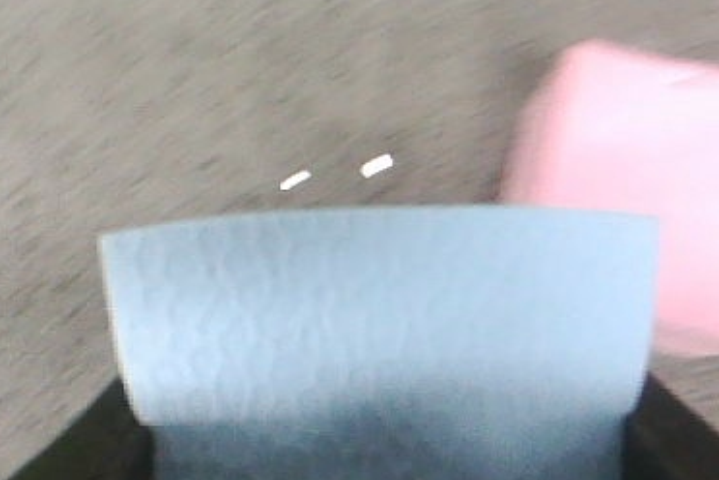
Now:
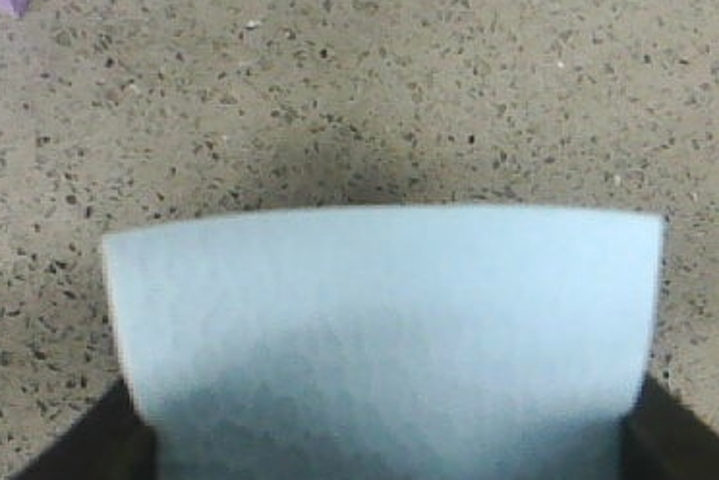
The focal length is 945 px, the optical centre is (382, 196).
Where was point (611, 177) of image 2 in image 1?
out of view
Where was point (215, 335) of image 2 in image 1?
moved
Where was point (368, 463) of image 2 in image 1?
moved
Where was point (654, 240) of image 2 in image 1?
moved
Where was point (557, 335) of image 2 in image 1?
moved
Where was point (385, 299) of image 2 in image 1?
moved
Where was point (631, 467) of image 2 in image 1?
on the gripper
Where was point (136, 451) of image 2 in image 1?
on the gripper
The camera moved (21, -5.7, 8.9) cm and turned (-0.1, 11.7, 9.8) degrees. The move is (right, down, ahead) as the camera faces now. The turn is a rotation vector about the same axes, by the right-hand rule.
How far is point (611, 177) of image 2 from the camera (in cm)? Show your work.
Same point in image 1: out of view, so can't triangulate
Estimated depth ~ 26.1 cm
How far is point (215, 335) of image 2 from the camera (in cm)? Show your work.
Same point in image 1: it moved, so can't triangulate
Estimated depth ~ 9.7 cm
